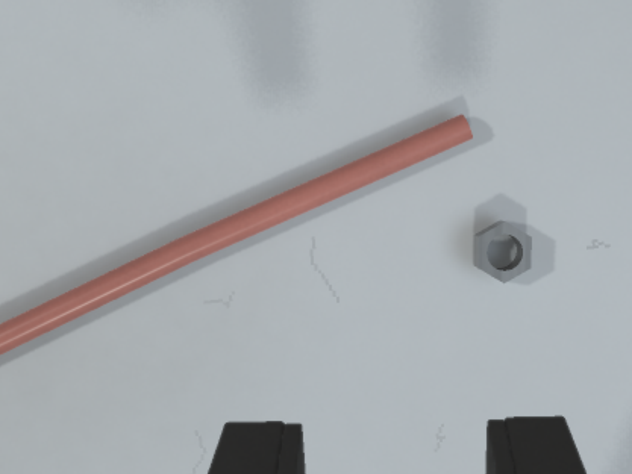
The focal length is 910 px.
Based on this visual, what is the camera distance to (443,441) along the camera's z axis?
167mm

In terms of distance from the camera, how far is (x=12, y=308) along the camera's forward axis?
6.53 inches

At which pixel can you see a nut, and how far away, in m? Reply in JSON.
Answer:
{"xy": [516, 264], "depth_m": 0.162}

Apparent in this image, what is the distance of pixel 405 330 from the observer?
166mm

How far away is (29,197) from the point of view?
6.48 inches

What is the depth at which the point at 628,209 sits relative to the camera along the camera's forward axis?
165 millimetres

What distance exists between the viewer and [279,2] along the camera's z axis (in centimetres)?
16.2

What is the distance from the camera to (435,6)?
0.162 m
